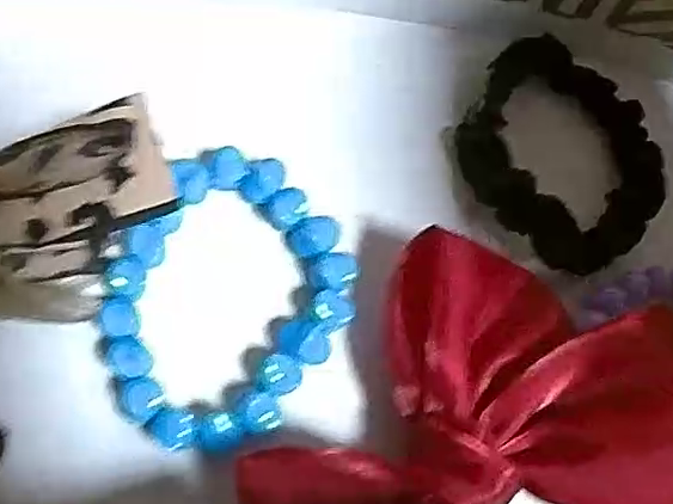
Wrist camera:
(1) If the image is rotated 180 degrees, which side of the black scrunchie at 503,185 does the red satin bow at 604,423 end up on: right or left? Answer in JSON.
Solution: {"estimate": "left"}
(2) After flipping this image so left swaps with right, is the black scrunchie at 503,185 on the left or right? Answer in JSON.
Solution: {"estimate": "left"}
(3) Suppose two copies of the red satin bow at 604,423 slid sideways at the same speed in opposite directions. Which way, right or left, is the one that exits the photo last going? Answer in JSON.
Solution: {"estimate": "left"}
